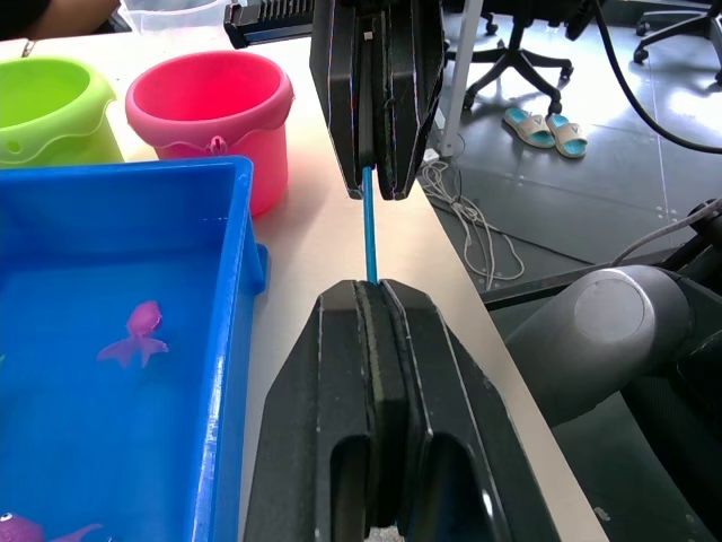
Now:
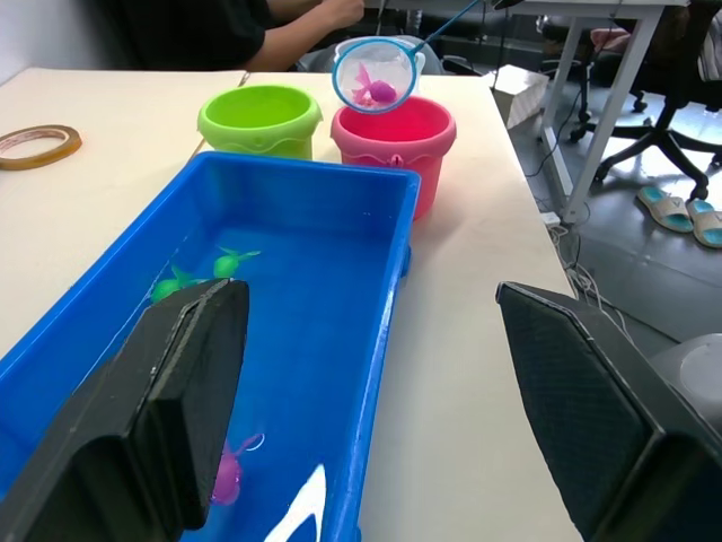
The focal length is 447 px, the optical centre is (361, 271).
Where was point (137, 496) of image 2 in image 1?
on the gripper
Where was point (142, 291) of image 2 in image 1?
out of view
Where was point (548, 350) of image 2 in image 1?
on the gripper
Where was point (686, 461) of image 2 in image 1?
on the gripper
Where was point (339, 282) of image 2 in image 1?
[175, 321]
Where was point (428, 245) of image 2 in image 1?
[288, 238]
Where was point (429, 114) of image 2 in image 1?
[254, 73]
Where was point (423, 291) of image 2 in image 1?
[289, 304]
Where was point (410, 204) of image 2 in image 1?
[239, 206]
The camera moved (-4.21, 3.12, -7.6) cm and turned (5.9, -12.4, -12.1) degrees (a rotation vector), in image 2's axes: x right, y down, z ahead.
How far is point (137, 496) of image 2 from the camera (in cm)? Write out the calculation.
Same point in image 1: it moves with the camera, so can't triangulate
Depth by eye: about 5.7 cm
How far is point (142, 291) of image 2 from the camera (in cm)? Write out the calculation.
Same point in image 1: out of view, so can't triangulate
Depth by eye: about 31.4 cm
